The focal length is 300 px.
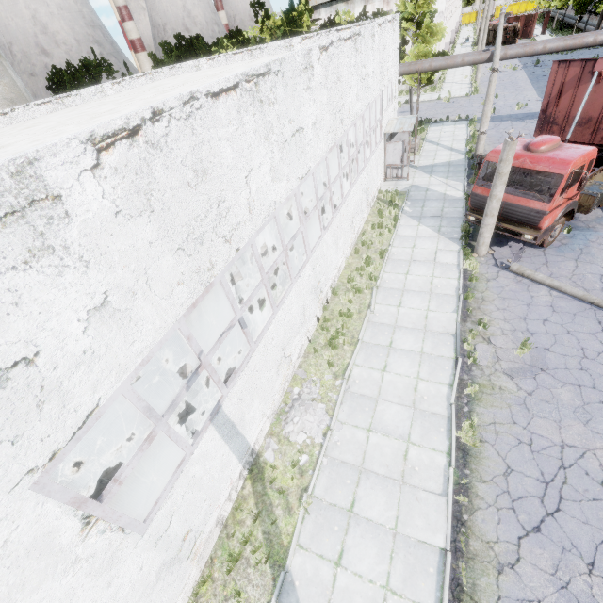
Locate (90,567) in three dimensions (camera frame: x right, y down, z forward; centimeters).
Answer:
(-295, 373, 422)

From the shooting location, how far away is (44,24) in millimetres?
69562

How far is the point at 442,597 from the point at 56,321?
26.5 ft

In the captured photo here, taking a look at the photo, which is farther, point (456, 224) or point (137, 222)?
point (456, 224)

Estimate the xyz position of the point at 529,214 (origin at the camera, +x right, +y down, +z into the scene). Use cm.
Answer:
(822, -314, 1085)

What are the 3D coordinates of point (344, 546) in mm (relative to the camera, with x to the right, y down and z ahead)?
(937, 5365, 6590)

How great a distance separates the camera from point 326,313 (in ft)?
39.2

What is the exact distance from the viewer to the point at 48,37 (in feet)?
231

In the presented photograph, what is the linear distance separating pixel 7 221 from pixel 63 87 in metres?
31.8

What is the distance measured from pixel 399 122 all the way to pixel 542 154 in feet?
32.1

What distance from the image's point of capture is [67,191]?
11.0 ft

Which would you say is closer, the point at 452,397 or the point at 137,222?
the point at 137,222

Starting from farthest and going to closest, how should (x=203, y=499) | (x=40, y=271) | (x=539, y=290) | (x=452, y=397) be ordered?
(x=539, y=290) → (x=452, y=397) → (x=203, y=499) → (x=40, y=271)

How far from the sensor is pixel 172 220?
472 centimetres

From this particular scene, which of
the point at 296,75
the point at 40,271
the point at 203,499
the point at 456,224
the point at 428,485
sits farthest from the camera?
the point at 456,224

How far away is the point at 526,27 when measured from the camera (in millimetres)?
51875

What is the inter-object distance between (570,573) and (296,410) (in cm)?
645

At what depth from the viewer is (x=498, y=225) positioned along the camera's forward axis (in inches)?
469

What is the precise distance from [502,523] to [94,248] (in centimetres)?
909

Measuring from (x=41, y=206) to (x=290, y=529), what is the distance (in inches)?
305

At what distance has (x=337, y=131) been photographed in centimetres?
1086

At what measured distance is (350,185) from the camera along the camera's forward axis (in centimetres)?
1340

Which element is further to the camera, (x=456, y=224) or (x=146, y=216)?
(x=456, y=224)
